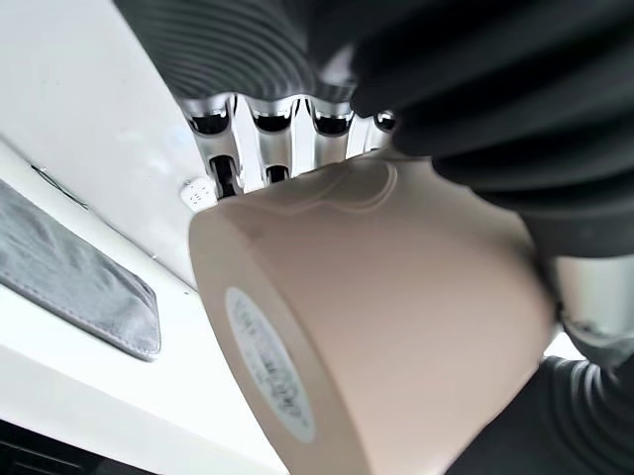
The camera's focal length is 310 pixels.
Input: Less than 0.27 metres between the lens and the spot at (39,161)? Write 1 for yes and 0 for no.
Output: 0
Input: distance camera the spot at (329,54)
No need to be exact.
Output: 0.06 metres.
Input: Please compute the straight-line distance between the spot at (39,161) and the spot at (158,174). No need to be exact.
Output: 0.21 metres.
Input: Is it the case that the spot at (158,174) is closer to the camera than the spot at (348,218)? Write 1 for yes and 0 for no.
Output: 0
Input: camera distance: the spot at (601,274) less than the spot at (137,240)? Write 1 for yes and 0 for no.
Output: 1
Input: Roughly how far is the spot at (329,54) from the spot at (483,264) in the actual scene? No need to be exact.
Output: 0.07 metres.
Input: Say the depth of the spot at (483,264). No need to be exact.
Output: 0.09 metres.
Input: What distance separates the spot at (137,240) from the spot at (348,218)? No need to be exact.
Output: 0.78 metres.
